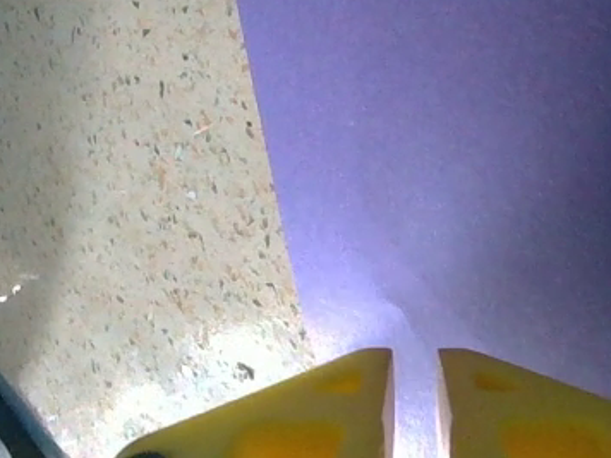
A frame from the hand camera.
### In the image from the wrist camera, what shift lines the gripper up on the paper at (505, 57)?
0.013 m right, then 0.039 m up

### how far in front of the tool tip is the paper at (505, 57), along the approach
Roughly 0.024 m

